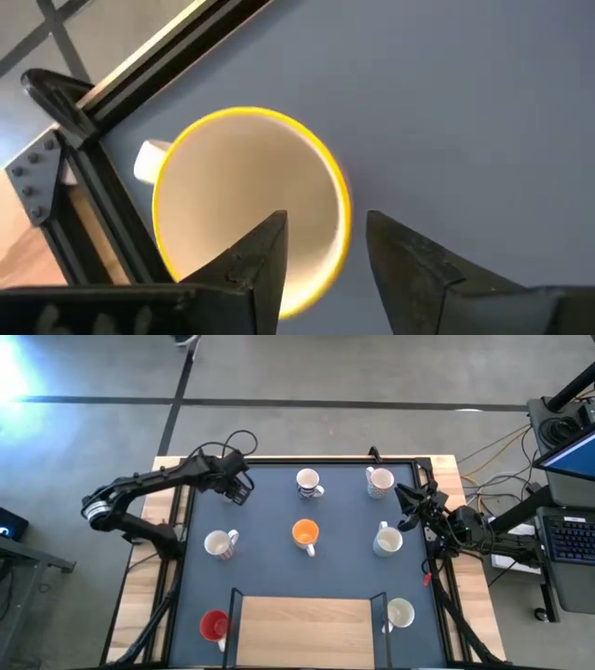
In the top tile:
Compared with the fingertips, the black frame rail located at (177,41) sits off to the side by 0.106m left.
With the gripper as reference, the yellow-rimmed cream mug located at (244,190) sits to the left.
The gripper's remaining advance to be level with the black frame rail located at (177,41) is 0.156m.
